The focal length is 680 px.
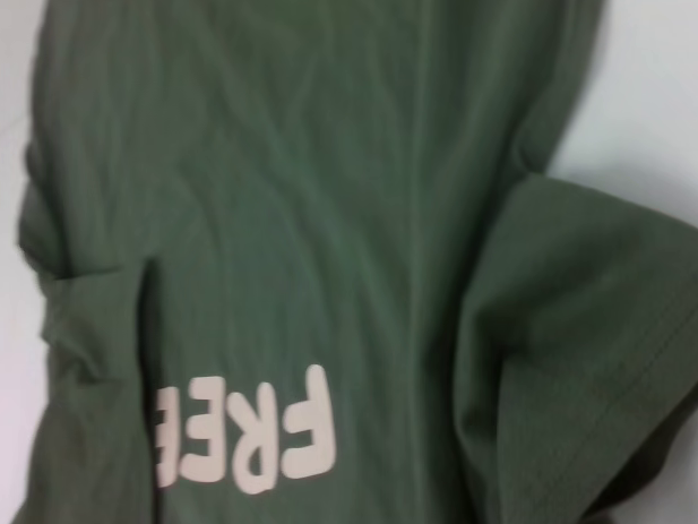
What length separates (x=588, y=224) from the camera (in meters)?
0.21

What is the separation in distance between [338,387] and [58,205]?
1.074 ft

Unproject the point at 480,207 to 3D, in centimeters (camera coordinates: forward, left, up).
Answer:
(24.1, -4.6, 1.9)

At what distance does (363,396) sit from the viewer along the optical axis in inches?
11.19

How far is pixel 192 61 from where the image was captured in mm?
428

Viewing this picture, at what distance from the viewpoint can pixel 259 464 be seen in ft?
1.06

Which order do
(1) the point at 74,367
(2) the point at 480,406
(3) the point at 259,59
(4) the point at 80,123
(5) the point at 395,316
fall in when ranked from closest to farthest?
(2) the point at 480,406 → (5) the point at 395,316 → (3) the point at 259,59 → (1) the point at 74,367 → (4) the point at 80,123

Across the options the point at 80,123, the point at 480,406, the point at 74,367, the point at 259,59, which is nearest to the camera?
the point at 480,406

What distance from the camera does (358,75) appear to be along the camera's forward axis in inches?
12.64

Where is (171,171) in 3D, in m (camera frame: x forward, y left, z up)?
(0.424, 0.109, 0.056)

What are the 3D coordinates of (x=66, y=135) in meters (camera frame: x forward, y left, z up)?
(0.540, 0.219, 0.098)

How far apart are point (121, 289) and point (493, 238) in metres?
0.27

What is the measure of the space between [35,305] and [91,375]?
0.14 meters

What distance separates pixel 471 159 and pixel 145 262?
248mm

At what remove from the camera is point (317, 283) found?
12.43 inches

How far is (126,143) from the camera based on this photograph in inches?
18.54

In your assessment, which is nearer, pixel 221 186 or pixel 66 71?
pixel 221 186

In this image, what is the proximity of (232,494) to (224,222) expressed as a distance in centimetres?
14.1

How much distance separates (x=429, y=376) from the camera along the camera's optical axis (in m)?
0.23

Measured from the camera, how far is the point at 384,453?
27.2 cm

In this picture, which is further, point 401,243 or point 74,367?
point 74,367

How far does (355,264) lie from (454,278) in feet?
0.23
